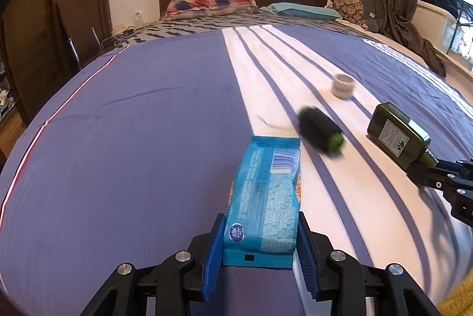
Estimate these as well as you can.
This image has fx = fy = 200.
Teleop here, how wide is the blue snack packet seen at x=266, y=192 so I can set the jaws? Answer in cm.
4.1cm
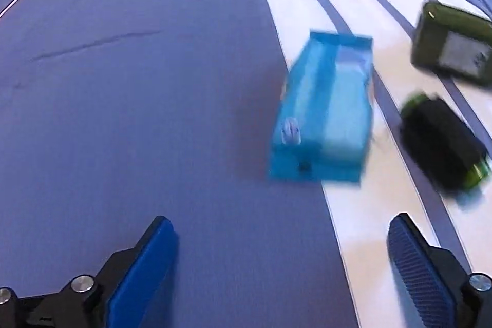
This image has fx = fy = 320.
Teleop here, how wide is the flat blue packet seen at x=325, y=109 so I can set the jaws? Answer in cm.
4.2cm
